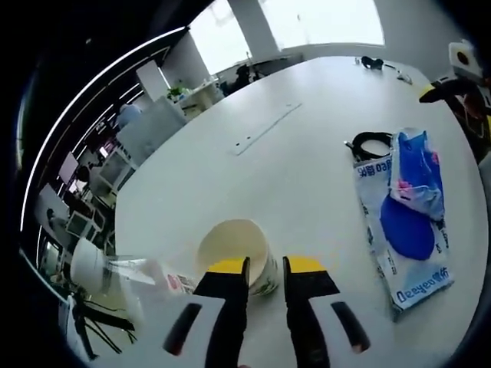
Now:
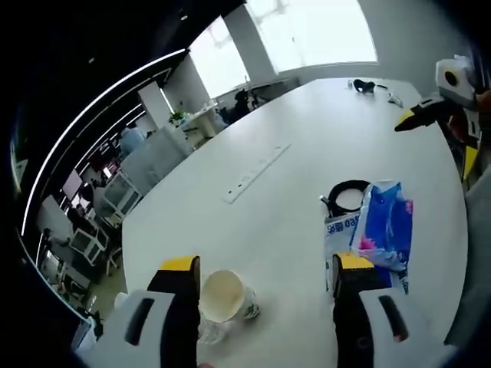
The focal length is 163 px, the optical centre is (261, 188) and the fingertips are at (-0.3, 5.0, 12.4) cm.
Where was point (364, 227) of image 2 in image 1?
[399, 170]
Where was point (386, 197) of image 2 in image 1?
[413, 144]
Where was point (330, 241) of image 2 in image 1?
[362, 184]
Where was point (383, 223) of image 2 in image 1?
[417, 167]
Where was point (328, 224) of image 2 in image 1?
[358, 167]
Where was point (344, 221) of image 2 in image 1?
[374, 164]
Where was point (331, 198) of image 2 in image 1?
[355, 143]
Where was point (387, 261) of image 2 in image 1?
[426, 206]
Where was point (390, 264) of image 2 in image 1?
[429, 210]
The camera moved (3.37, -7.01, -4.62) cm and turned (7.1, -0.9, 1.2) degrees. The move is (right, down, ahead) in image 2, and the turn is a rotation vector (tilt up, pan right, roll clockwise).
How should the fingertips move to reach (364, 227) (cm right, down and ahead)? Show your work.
Match in image 1: (399, 170)
Lens distortion: too large to triangulate
Estimated depth: about 21.2 cm
Right of the camera: about 16.2 cm
Down from the camera: about 6.0 cm
From the fingertips = (right, down, depth) - fingertips = (16.2, 6.0, 21.2) - (-0.3, 5.0, 12.4) = (16.5, 1.0, 8.8) cm
Between the fingers? no
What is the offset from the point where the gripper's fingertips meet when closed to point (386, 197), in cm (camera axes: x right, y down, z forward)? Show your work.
Match in image 1: (413, 144)
Lens distortion: too large to triangulate
Estimated depth: about 21.7 cm
Right of the camera: about 21.3 cm
Down from the camera: about 1.5 cm
From the fingertips = (right, down, depth) - fingertips = (21.3, 1.5, 21.7) - (-0.3, 5.0, 12.4) = (21.6, -3.5, 9.3) cm
Between the fingers? no
